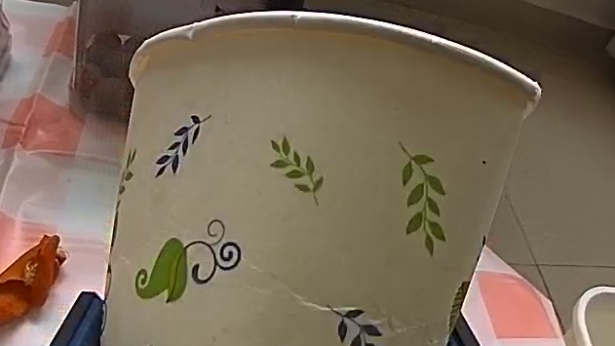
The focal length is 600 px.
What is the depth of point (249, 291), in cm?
8.5
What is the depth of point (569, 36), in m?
1.42
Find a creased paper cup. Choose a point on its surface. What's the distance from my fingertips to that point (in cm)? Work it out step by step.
Where the fingertips would meet: at (262, 310), depth ≈ 13.1 cm
Creased paper cup: at (311, 183), depth ≈ 8.5 cm
Ahead = object depth - fingertip depth = 8.5 - 13.1 = -4.6 cm
Right of the fingertips ≈ 0.7 cm
Down from the fingertips ≈ -3.1 cm
Distance = √(ahead² + right² + down²) = √((-4.6)² + 0.7² + (-3.1)²) = 5.6 cm
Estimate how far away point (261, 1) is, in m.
0.84
